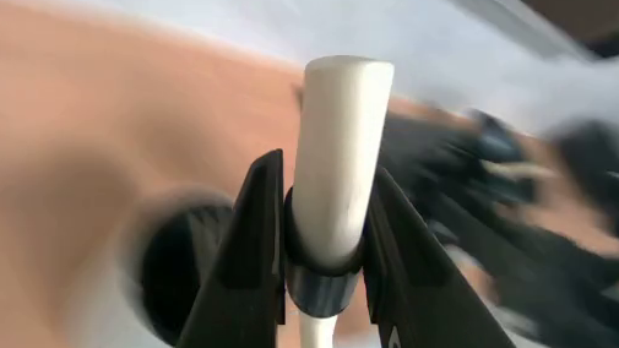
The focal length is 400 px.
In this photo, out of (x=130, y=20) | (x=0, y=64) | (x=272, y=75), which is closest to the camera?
(x=0, y=64)

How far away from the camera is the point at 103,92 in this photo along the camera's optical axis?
52.9cm

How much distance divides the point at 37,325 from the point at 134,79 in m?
0.35

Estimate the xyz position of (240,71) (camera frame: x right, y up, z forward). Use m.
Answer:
(-0.128, 0.190, 0.737)

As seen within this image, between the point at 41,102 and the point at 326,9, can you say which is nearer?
the point at 41,102

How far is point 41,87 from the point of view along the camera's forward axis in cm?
47.5

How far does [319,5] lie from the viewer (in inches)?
29.31

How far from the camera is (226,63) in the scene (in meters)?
0.72

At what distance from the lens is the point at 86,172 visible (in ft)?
1.51

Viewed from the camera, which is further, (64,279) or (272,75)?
(272,75)

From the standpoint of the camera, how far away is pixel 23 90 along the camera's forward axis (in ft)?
1.51

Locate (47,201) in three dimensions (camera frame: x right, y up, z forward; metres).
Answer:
(-0.287, -0.030, 0.417)

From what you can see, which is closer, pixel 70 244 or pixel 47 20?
pixel 70 244

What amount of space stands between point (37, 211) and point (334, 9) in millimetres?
601

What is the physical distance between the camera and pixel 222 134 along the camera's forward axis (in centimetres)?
63.5

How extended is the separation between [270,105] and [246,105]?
56 mm

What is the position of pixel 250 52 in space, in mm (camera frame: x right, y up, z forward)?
(-117, 242, 787)

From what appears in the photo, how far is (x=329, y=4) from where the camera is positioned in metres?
0.75

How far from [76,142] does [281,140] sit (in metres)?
0.34

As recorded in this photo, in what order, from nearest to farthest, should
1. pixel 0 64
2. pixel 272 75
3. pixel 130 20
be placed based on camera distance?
pixel 0 64 < pixel 130 20 < pixel 272 75

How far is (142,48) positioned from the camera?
612 millimetres

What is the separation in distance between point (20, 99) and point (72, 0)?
0.674ft

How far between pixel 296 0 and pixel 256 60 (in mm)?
134
